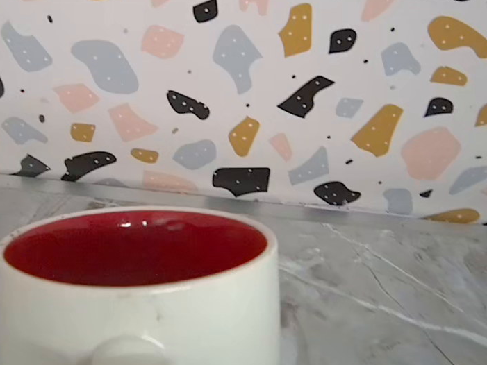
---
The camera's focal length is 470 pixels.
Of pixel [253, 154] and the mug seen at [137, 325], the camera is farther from pixel [253, 154].
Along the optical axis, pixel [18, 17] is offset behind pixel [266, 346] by 18.0 cm.
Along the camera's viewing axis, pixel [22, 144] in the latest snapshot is 37.9 cm out.
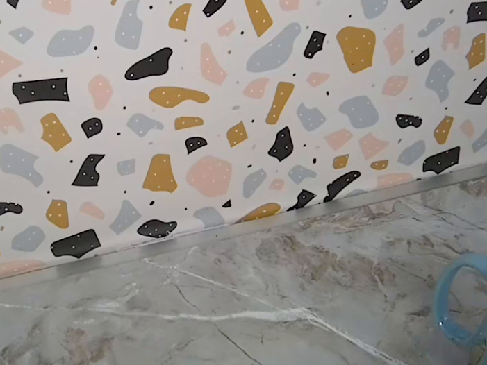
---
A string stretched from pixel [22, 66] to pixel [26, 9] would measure 5.0 cm.
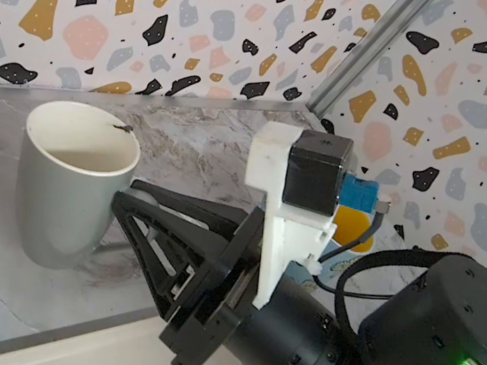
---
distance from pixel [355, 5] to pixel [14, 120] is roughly 53.6 cm
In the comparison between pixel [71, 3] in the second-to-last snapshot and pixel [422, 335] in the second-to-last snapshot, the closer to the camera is pixel [71, 3] in the second-to-last snapshot.
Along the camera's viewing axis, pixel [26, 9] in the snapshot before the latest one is 36.5 cm out.
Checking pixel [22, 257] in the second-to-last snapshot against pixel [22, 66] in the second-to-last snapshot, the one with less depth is pixel [22, 66] in the second-to-last snapshot.
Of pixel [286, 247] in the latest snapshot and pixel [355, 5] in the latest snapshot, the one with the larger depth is pixel [355, 5] in the latest snapshot.
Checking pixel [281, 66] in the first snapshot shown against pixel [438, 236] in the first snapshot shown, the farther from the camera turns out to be pixel [438, 236] in the first snapshot shown.
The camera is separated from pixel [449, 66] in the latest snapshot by 78.6 cm.
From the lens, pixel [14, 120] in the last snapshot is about 44.5 cm away.
